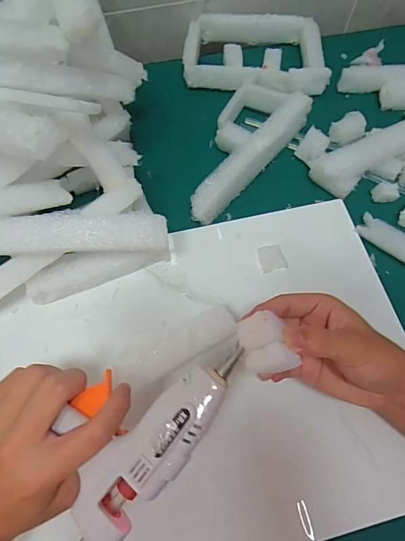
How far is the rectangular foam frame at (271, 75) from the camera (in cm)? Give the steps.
Edges: (183, 62), (331, 71)
True size ≈ 19.8 cm
Apparent size = √((331 - 183)² + (71 - 62)²) = 148 px
Focal length ≈ 380 px
Distance from the camera = focal length × true size / apparent size = 380 × 19.8 / 148 = 50.8 cm
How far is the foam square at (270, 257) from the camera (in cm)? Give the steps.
Edges: (258, 262), (283, 254)
True size ≈ 2.8 cm
Apparent size = √((283 - 258)² + (262 - 254)²) = 26 px
Distance from the camera = focal length × true size / apparent size = 380 × 2.8 / 26 = 40.9 cm
